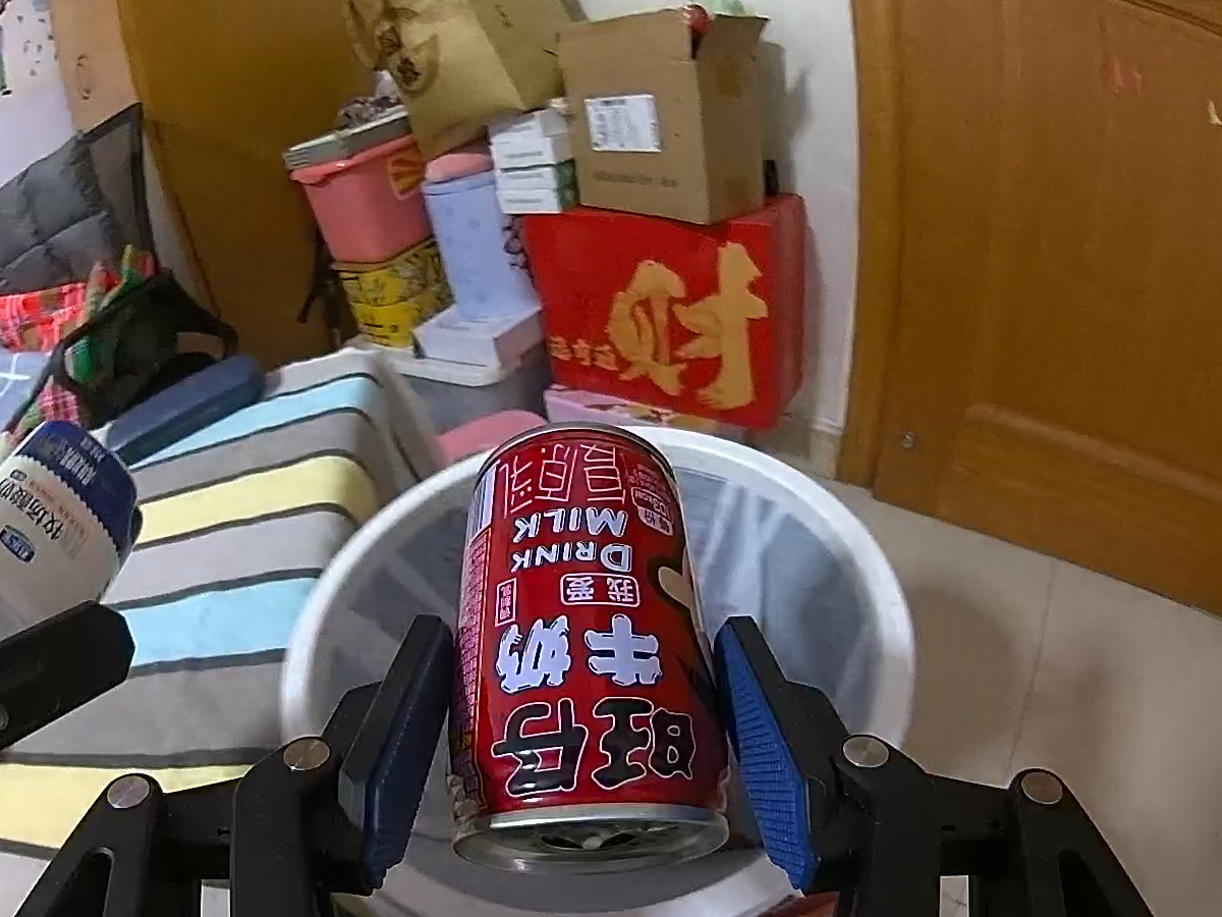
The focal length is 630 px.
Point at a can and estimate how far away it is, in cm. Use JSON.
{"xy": [589, 742], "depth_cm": 8.2}
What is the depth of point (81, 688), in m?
0.088
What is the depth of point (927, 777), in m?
0.065
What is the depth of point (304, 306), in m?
1.099
